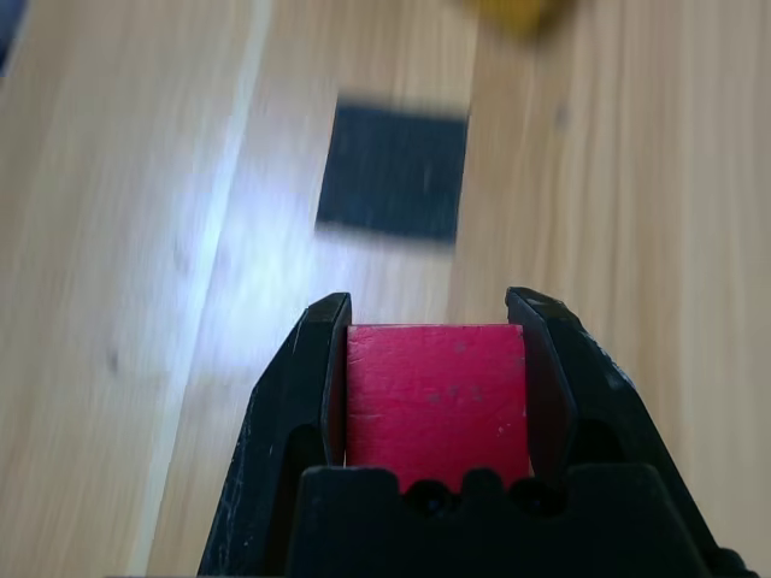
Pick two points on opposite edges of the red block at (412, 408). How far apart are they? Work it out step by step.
Real size ≈ 3.8 cm
Edge pixels: (347, 408), (524, 408)
Size in pixels = 524 - 347 = 177 px
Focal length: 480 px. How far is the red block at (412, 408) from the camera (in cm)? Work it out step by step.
Depth = focal length · real size / size in pixels = 480 · 3.8 / 177 = 10.3 cm
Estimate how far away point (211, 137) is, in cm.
16.6
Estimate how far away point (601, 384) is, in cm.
8.6
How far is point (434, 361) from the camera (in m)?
0.10
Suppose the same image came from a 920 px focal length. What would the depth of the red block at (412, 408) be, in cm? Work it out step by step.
Depth = focal length · real size / size in pixels = 920 · 3.8 / 177 = 19.8 cm
